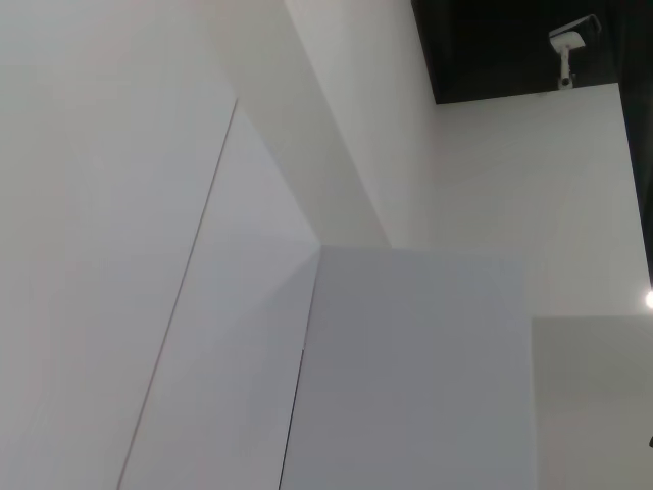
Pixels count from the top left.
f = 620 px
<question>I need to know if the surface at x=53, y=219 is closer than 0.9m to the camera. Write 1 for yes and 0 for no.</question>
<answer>1</answer>
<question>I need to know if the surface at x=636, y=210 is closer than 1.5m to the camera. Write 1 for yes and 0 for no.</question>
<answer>0</answer>
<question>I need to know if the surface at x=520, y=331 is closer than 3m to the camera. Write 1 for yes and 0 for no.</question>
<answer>1</answer>
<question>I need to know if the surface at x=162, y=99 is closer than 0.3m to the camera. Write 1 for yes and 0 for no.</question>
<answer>0</answer>
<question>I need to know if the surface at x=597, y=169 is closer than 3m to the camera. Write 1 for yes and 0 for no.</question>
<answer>1</answer>
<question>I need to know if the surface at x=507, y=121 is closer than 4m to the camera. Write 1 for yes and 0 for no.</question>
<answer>1</answer>
